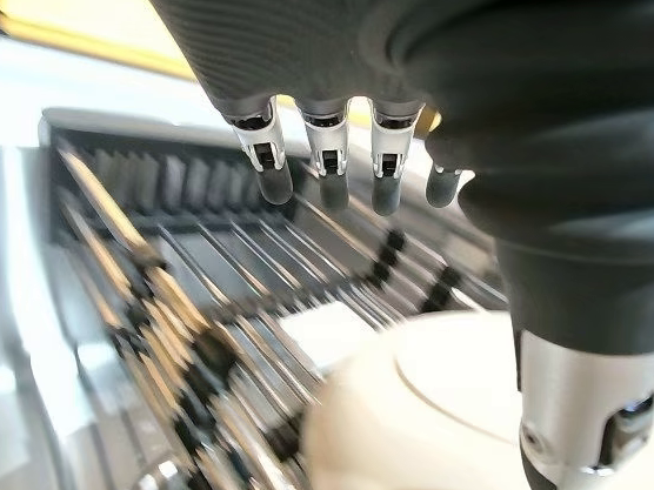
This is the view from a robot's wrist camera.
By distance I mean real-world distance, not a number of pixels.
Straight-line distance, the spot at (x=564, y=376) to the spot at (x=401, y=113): 10.2 centimetres.
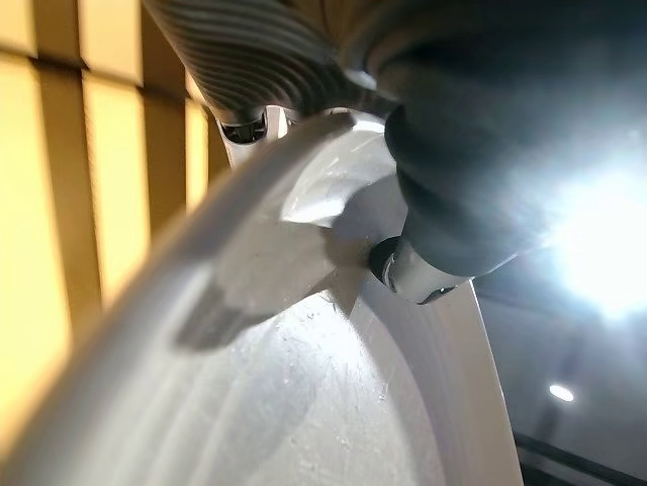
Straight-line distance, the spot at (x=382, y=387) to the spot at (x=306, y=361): 5.1 centimetres.
